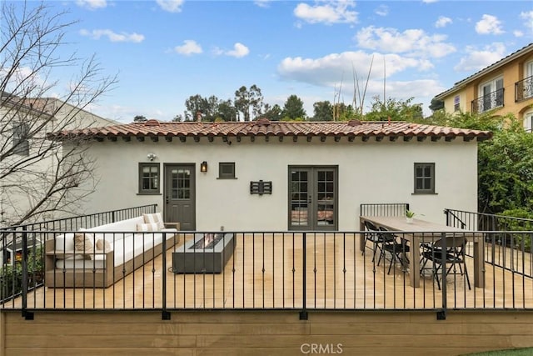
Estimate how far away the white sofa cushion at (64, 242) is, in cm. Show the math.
Edge pixels: (65, 233), (65, 252)
Physical size ≈ 27.2 cm
Size in pixels = 252 - 233 = 19 px
Focal length ≈ 310 px
Distance = focal length × physical size / size in pixels = 310 × 27.2 / 19 = 443.8 cm
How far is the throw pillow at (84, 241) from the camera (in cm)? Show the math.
Edge pixels: (73, 242), (93, 242)
Physical size ≈ 28.5 cm
Size in pixels = 93 - 73 = 20 px
Distance = focal length × physical size / size in pixels = 310 × 28.5 / 20 = 441.8 cm
